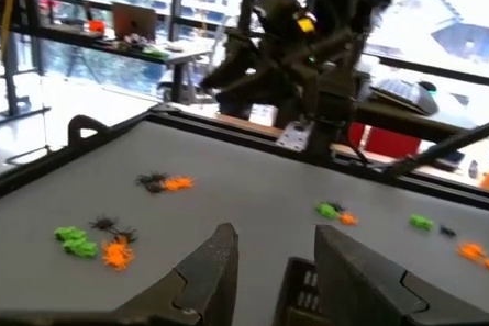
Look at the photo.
Pushed sideways the long way to the frame's border, which border does the orange spider near 118,254 hit, right or left?
right

If the camera turned away from the tiny black plastic spider near 103,224 by mistake, from which edge of the view would the tiny black plastic spider near 103,224 leave, right or left?
left

